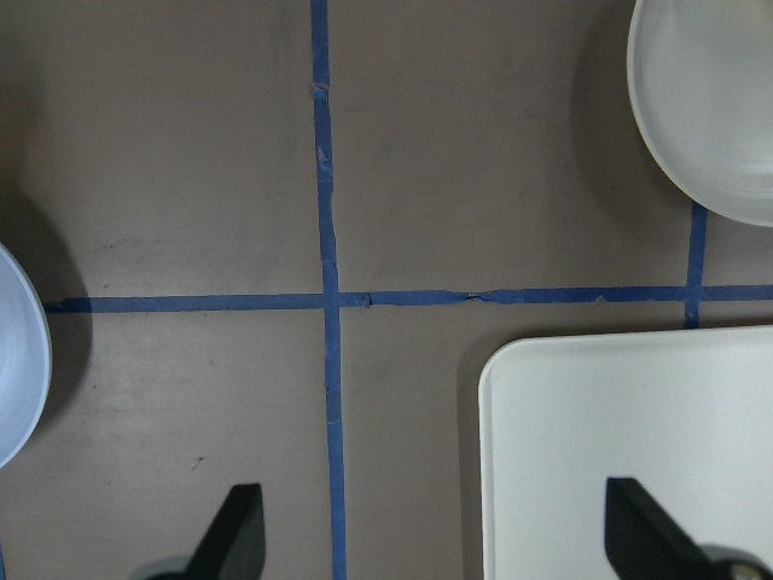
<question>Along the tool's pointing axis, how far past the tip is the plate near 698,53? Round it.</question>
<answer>19 centimetres</answer>
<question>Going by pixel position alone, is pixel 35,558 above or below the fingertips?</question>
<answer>Below</answer>
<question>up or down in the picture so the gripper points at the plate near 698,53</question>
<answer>Up</answer>
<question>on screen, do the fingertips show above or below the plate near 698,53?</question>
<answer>Below</answer>
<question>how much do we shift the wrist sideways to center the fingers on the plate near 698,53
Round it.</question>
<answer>Right 17 centimetres</answer>
